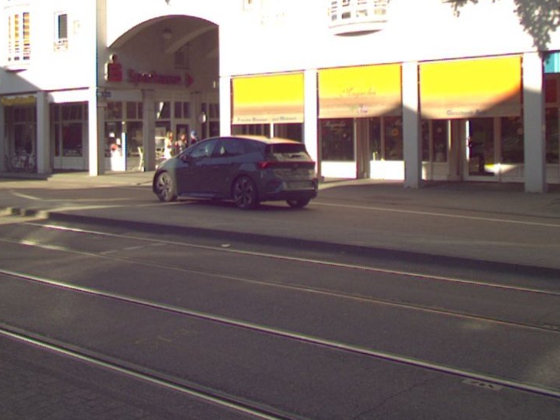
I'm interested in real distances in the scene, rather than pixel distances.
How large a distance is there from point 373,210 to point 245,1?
34.5 ft

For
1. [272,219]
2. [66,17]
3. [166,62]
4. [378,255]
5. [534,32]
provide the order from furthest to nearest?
1. [166,62]
2. [66,17]
3. [534,32]
4. [272,219]
5. [378,255]

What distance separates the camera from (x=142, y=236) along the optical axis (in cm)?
1264

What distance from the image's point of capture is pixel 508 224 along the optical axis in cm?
1440

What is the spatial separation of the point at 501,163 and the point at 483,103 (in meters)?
3.50

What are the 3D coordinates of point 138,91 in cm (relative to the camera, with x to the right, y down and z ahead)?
(-585, -474, 3101)

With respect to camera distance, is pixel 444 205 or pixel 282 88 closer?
pixel 444 205

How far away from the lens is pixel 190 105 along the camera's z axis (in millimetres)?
33996

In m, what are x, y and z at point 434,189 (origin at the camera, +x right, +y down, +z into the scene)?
(4.27, -0.59, 22.19)

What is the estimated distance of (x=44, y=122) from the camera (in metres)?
31.4

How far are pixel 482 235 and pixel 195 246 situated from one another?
4.41 metres

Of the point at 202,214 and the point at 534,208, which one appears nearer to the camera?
the point at 202,214

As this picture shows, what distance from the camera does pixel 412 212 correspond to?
55.4 ft

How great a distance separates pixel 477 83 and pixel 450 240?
34.6ft

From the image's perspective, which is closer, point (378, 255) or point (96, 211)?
point (378, 255)

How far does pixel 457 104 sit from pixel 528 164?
3562 millimetres

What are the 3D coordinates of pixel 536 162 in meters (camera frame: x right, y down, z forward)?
(6.30, -1.18, 19.78)

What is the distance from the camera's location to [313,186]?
15208 mm

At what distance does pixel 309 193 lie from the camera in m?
15.2

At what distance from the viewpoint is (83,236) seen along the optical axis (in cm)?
1250

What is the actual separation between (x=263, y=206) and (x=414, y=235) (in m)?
4.40

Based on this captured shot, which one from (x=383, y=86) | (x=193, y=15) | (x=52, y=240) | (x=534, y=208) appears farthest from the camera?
(x=193, y=15)

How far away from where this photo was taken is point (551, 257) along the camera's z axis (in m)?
9.41
